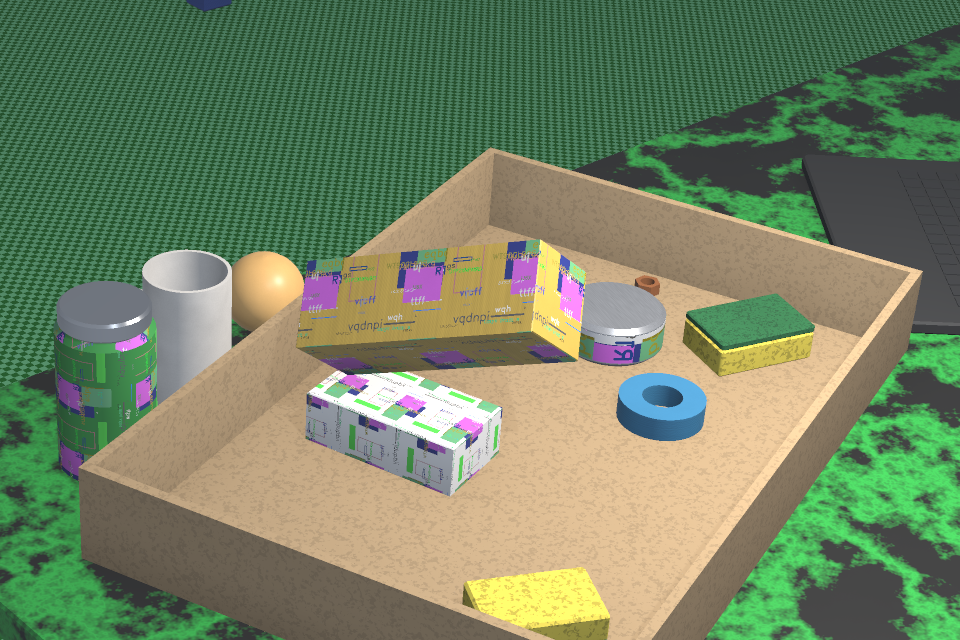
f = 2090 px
Along the viewing direction, how far away is the sponge at pixel column 748, row 334?
1.69m
which of the nut at pixel column 648, row 284 and the jar at pixel column 102, row 367 does the camera see from farther away
the nut
Is the can at pixel column 620, row 324 in front of the point at column 48, row 340, as seen from the camera? Yes or no?
yes
How far from the camera would you say the point at column 195, row 530 is?
1.37m
Find out if the point at column 687, row 479 is farther than 3m from the camera
Yes or no?
no
Which one's nearer, the point at column 31, row 225 or the point at column 54, row 497?
the point at column 54, row 497
